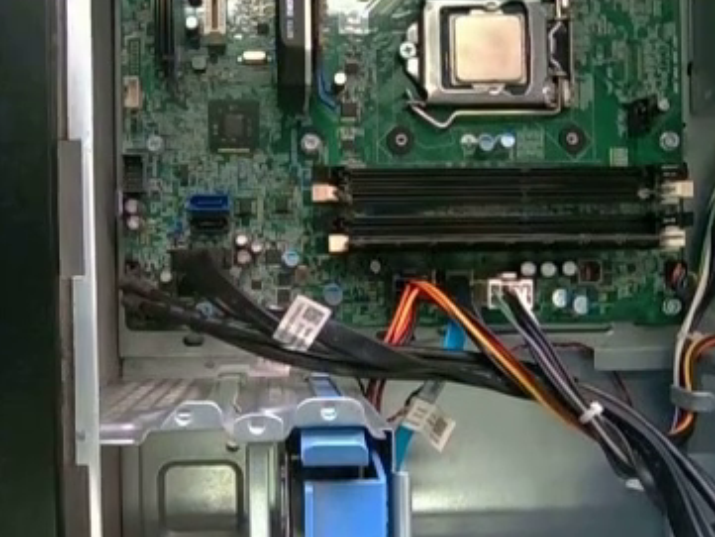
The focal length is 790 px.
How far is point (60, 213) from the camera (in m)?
0.180
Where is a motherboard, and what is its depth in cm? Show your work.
Pixel: (401, 24)
Edge pixels: (121, 72), (680, 72)
Size in pixels = 680 - 121 = 559 px
Physical size ≈ 24.3 cm
Distance from the camera = focal length × physical size / size in pixels = 790 × 24.3 / 559 = 34.3 cm
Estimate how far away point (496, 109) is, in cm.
33.5
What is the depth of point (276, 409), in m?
0.198
